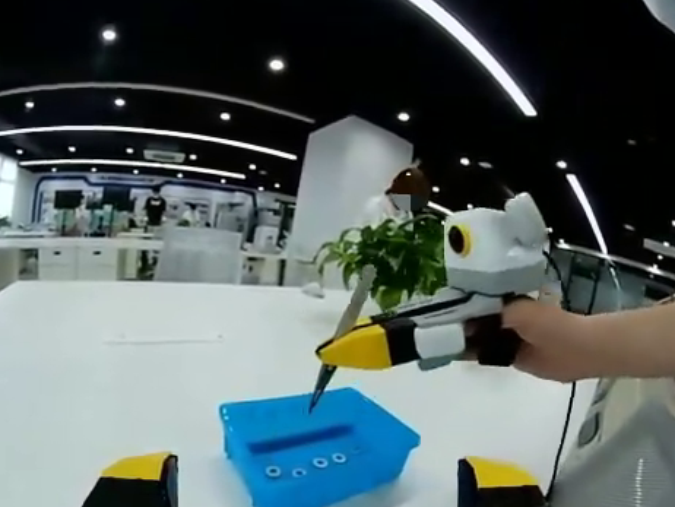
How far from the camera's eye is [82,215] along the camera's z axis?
12.488 feet

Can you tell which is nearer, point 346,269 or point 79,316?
point 79,316

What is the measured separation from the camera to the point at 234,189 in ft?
16.011

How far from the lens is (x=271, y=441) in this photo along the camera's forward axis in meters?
0.274

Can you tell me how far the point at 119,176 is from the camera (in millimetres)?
4135

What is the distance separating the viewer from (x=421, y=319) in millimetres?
200

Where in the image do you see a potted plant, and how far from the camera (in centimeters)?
(392, 259), 73.8 centimeters

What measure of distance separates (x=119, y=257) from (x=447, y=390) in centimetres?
262.0

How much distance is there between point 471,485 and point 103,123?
16.810ft

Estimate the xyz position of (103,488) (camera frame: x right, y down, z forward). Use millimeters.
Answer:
(-70, 65, 50)

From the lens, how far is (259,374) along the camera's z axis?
447 mm

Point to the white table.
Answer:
[57,384]

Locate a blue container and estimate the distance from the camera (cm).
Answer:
(380, 436), 29.0 cm

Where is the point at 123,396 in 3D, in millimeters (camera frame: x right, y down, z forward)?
(-273, 170, 290)

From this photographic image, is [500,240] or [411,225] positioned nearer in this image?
[500,240]

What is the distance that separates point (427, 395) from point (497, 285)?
0.351m

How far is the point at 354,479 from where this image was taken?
0.683 ft

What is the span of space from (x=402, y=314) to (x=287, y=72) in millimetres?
3249

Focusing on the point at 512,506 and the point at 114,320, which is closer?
the point at 512,506

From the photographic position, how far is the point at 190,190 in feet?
15.232
